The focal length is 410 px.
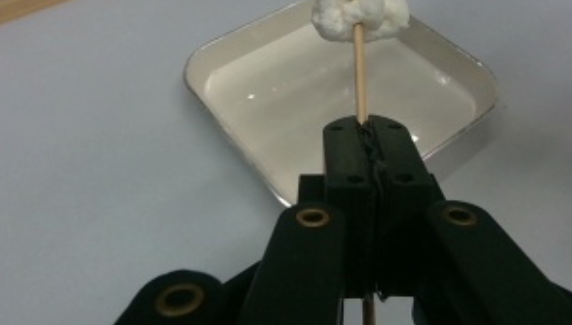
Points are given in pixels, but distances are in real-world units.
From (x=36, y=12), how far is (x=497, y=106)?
13.67 inches

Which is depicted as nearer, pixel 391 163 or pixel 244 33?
pixel 391 163

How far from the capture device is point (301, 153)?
0.765 ft

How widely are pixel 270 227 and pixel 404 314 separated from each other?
0.248 feet

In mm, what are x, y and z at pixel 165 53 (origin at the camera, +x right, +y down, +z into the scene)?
(-85, -77, 295)

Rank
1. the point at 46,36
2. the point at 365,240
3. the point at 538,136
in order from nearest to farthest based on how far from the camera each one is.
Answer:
the point at 365,240, the point at 538,136, the point at 46,36

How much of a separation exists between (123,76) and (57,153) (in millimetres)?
67

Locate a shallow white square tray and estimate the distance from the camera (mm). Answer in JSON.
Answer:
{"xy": [280, 123], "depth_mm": 247}

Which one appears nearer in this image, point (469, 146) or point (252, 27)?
point (469, 146)

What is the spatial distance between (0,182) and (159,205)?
0.309 ft

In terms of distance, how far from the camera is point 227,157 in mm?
238

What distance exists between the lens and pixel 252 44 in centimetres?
28.1

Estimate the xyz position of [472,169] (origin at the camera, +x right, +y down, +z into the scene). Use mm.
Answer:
(104, 4, 219)

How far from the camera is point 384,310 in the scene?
183 millimetres

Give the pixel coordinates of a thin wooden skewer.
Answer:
(357,72)

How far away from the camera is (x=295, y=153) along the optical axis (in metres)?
0.234

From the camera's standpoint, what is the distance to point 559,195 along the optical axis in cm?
20.6

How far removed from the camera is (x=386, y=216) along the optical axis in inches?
3.05

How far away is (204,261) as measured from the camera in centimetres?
20.5
